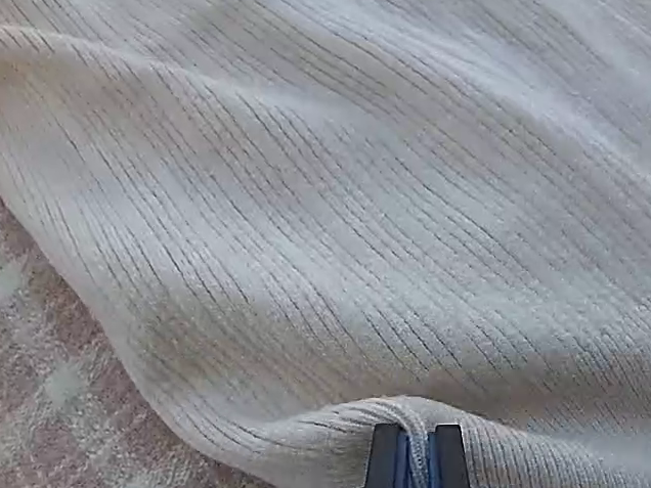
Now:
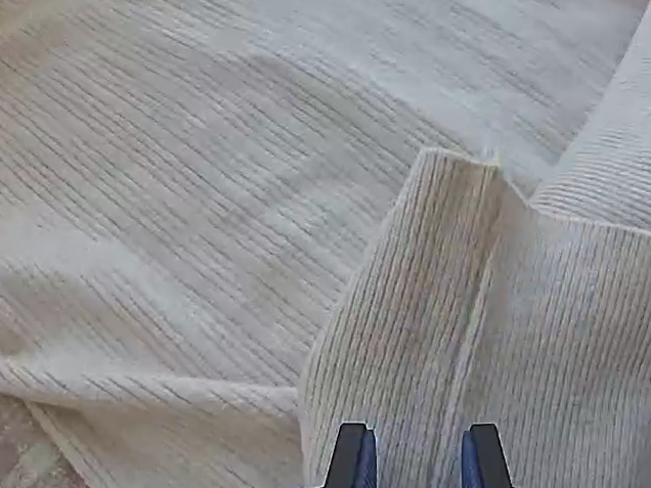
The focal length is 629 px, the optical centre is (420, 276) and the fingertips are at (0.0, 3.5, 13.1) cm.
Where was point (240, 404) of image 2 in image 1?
[147, 70]
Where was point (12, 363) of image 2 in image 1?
out of view
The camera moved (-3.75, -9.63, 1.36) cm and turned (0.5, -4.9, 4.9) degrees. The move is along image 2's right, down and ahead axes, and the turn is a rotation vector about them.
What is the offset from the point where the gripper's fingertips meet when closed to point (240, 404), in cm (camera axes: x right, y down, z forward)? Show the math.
Match in image 1: (147, 70)
Lens distortion: too large to triangulate
Depth by eye: about 17.5 cm
Right of the camera: about -5.2 cm
Down from the camera: about 3.7 cm
From the fingertips = (right, down, depth) - fingertips = (-5.2, 3.7, 17.5) - (0.0, 3.5, 13.1) = (-5.2, 0.2, 4.4) cm
Would closing now pinch that exact spot? no
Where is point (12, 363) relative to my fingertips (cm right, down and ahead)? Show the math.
Match in image 1: out of view, so can't triangulate
Depth by eye: about 17.1 cm
Right of the camera: about -13.2 cm
Down from the camera: about 2.8 cm
From the fingertips = (right, down, depth) - fingertips = (-13.2, 2.8, 17.1) - (0.0, 3.5, 13.1) = (-13.2, -0.7, 4.0) cm
Would closing now pinch that exact spot? no
